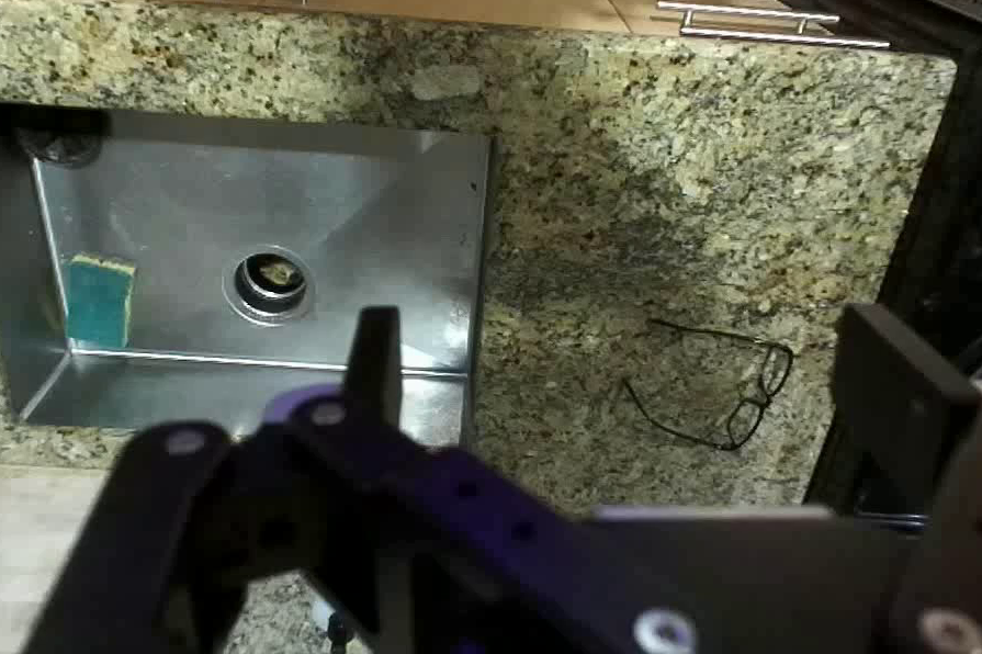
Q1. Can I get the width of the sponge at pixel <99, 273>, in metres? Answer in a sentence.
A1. The width of the sponge at pixel <99, 273> is 0.08m.

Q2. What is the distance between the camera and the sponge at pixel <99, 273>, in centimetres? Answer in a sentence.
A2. In camera coordinates, the sponge at pixel <99, 273> has a depth of 98cm.

